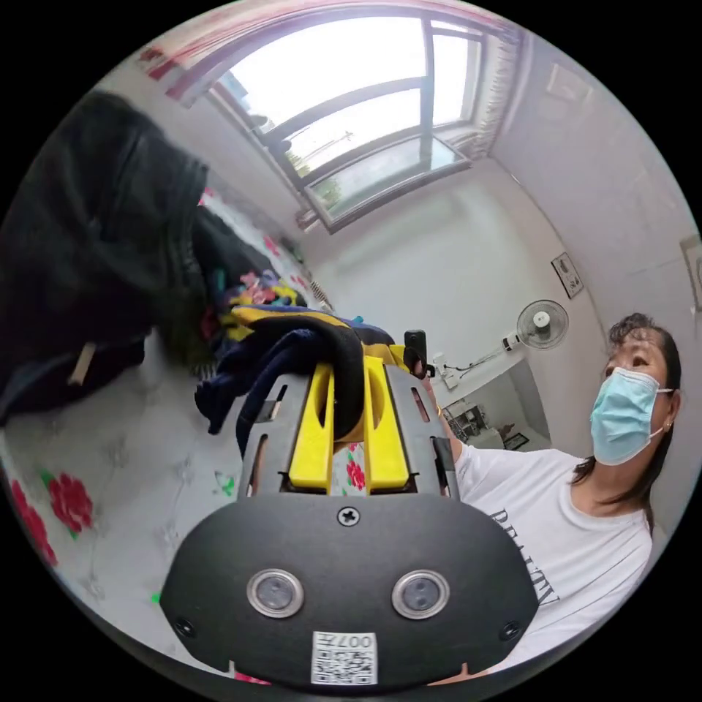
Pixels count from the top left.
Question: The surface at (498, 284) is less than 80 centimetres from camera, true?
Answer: no

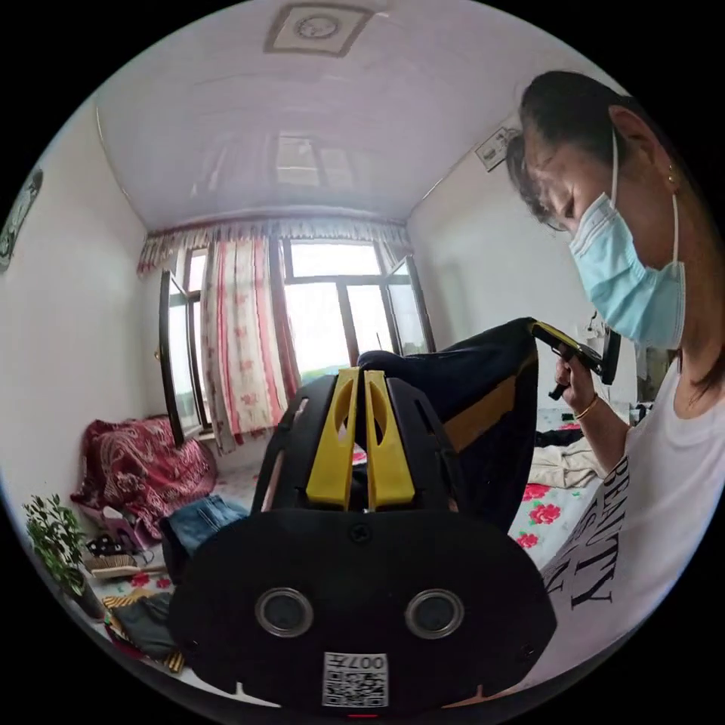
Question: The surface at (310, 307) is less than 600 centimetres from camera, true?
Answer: yes

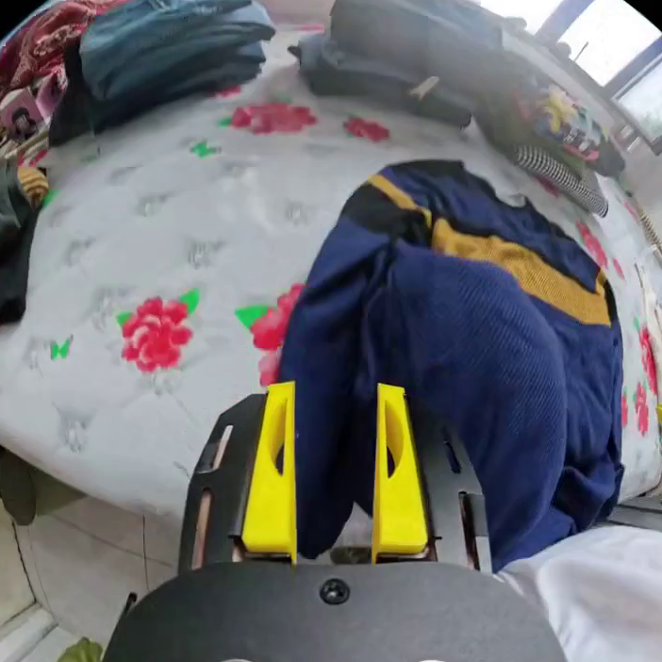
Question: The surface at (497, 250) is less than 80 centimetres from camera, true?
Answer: yes

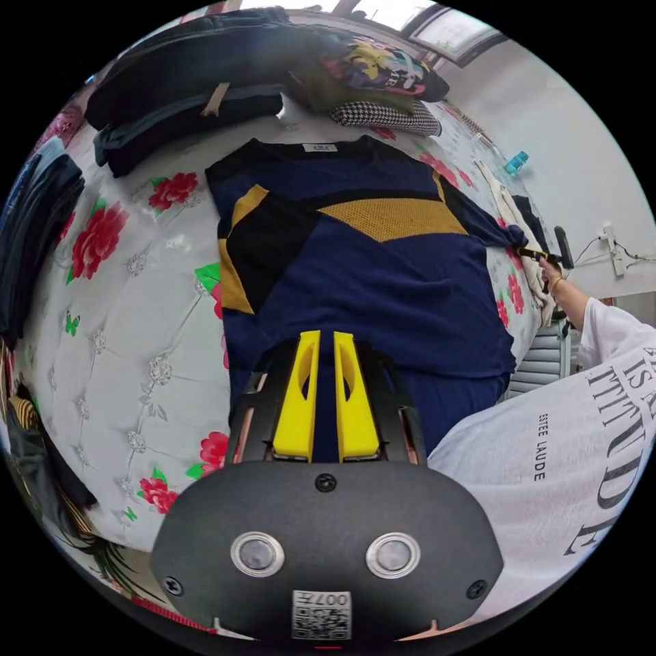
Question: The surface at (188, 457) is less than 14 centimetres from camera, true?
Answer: no

